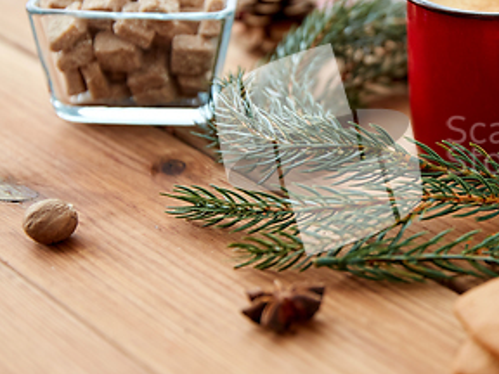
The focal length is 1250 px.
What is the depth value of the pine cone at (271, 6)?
0.61 meters.

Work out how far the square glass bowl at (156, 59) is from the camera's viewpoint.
0.53 meters.

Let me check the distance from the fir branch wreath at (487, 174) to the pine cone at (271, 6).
0.18 meters.

